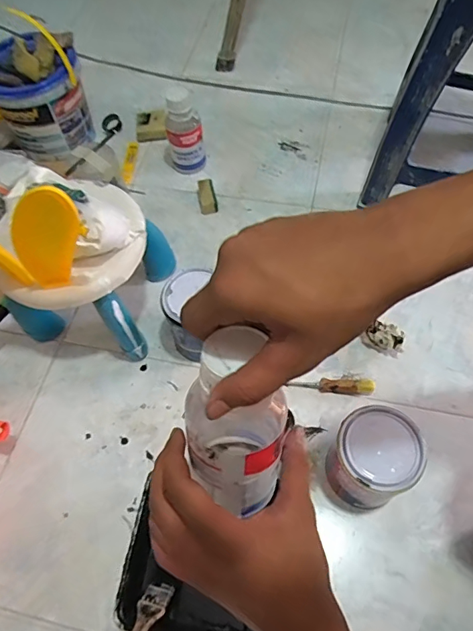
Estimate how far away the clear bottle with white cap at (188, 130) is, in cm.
96.1
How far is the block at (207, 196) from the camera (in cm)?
95.9
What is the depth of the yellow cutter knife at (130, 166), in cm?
103.5
